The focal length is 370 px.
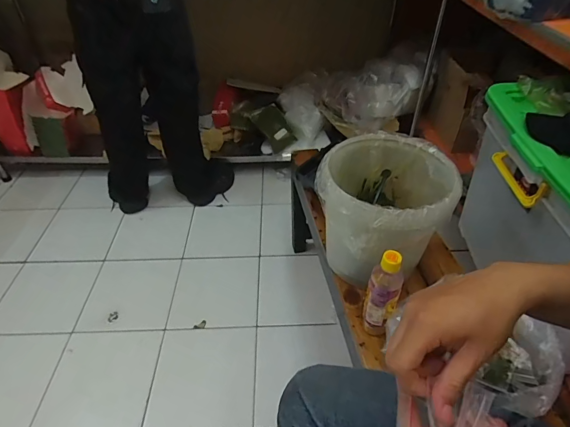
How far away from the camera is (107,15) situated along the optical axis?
1136mm

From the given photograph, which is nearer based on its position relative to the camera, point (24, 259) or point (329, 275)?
point (329, 275)

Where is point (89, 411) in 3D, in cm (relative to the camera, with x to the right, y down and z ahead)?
(-55.8, 56.5, 108.7)

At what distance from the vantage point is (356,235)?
66.1 centimetres

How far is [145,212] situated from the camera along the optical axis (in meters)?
1.689

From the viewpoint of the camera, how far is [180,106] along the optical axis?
1.524 meters

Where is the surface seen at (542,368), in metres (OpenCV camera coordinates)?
(0.434, 0.262, 0.622)

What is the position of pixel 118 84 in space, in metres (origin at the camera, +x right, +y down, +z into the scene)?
(-0.631, -0.492, 1.397)

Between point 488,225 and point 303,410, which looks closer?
point 303,410

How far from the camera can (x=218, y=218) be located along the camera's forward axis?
5.663 ft

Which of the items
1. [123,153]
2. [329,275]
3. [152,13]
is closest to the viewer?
[329,275]

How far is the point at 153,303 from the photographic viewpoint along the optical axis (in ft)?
4.585

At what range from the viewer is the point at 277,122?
69.74 inches

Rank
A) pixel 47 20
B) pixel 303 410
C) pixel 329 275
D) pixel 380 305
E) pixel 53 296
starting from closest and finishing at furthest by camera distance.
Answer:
pixel 303 410, pixel 380 305, pixel 329 275, pixel 53 296, pixel 47 20

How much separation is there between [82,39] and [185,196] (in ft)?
2.443

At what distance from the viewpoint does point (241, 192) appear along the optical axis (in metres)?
1.796

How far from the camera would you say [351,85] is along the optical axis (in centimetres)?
163.6

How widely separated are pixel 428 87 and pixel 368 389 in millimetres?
1461

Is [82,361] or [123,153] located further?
[123,153]

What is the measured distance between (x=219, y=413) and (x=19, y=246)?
114.5 cm

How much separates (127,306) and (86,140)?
0.964 m

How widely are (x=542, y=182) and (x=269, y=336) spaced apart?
891mm

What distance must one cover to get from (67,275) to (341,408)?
1.287 m
